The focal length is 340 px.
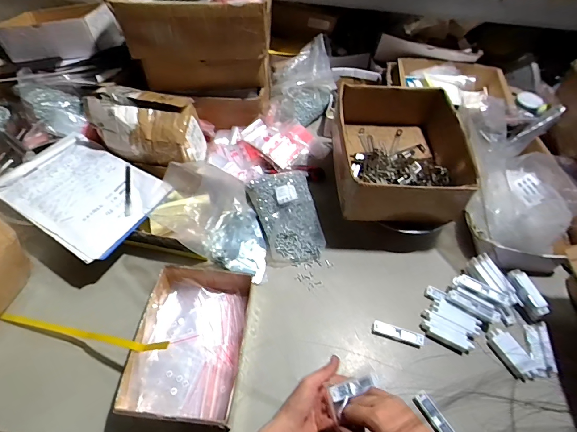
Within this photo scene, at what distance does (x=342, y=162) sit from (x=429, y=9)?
58.0 cm

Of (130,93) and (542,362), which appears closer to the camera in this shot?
(542,362)

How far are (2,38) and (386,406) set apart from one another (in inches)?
45.63

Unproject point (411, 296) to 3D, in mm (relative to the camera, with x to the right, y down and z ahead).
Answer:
(252, 165, 707)

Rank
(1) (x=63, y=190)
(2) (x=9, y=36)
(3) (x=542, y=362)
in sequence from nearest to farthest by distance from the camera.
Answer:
(3) (x=542, y=362)
(1) (x=63, y=190)
(2) (x=9, y=36)

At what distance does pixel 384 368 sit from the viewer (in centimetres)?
62.8

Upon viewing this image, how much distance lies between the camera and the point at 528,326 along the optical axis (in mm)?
673

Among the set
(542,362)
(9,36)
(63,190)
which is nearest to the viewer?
(542,362)

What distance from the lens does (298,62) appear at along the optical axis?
0.975 m

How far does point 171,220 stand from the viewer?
2.110 feet

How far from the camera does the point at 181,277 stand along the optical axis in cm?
66.9

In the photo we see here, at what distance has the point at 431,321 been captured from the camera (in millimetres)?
664

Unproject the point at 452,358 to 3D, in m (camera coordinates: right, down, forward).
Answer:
(0.305, 0.265, 0.642)

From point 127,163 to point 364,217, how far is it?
537mm

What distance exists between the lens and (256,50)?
767mm

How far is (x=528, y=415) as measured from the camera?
58.7 cm

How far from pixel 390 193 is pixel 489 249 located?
290 millimetres

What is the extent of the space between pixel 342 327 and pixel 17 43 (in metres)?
1.037

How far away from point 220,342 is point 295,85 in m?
0.689

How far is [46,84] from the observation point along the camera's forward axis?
83.0 cm

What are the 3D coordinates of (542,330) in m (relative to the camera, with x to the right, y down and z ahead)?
(0.492, 0.221, 0.668)

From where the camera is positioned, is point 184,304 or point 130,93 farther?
point 130,93

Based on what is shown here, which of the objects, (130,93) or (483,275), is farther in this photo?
(130,93)
